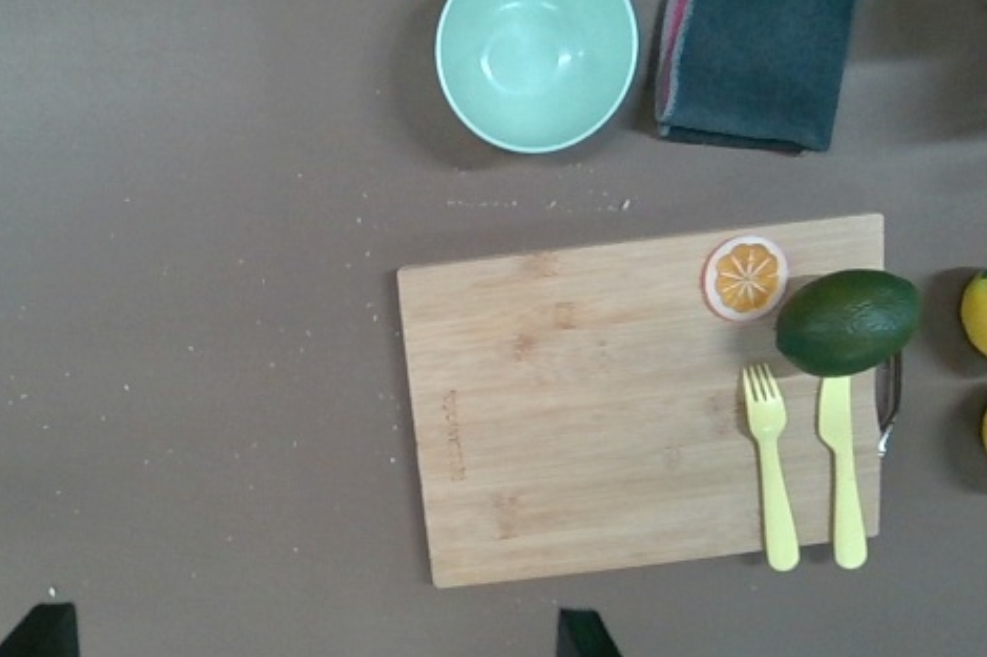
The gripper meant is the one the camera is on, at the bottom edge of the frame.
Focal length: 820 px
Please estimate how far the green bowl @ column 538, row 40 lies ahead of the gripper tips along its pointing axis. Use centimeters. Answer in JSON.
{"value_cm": 37.3}
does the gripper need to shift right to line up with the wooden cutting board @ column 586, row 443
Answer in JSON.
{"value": true}
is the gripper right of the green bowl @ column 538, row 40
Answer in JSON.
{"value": false}
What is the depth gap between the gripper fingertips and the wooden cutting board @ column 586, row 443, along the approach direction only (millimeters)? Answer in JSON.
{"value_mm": 399}
